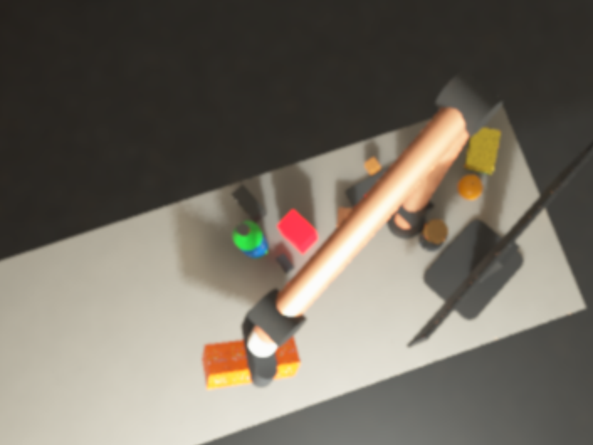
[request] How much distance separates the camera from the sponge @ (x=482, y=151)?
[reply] approx. 1.48 m
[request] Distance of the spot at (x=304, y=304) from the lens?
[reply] approx. 1.04 m
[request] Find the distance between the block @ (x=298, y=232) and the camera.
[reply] approx. 1.42 m
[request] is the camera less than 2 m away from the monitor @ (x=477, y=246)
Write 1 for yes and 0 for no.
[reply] 1
